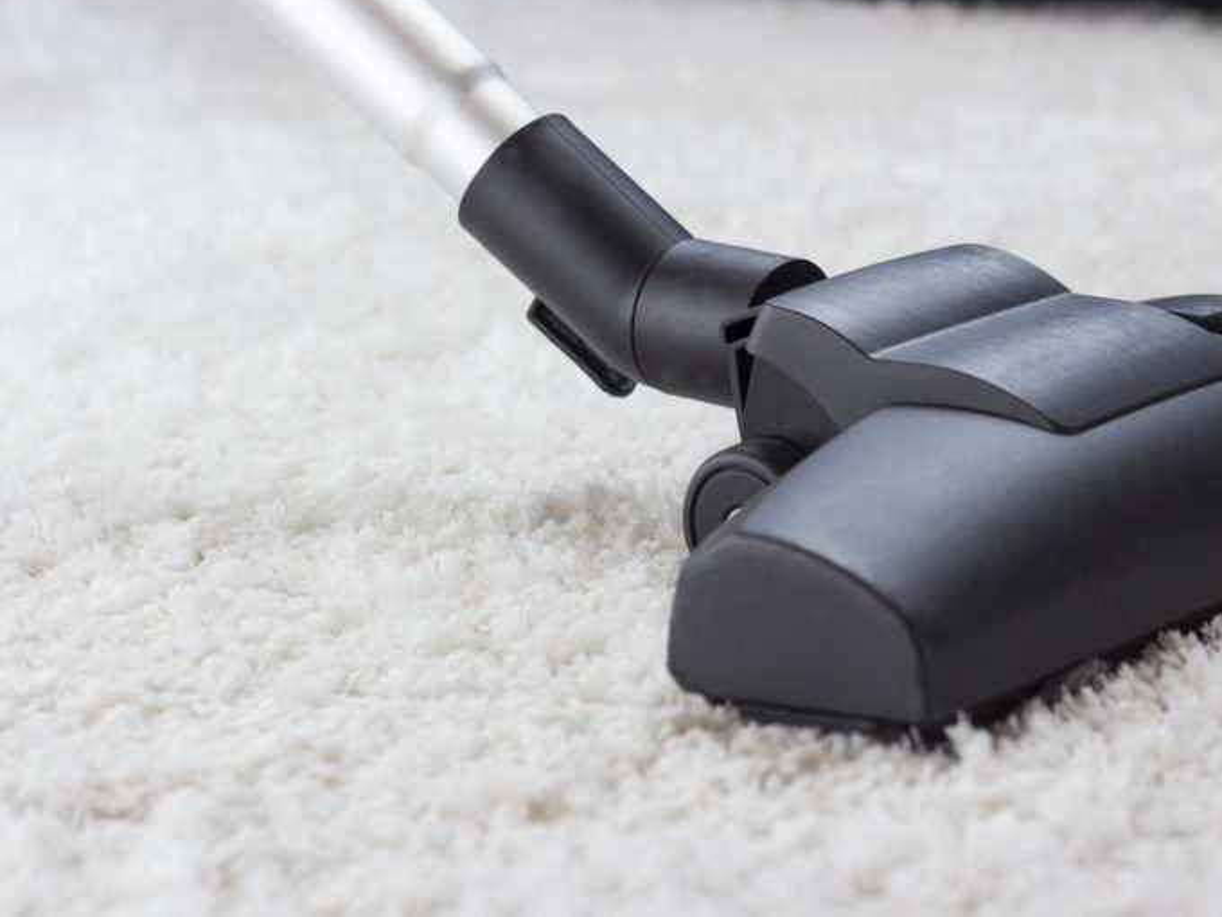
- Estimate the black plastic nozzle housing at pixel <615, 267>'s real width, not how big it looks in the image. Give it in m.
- 0.046 m
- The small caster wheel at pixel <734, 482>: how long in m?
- 0.033 m
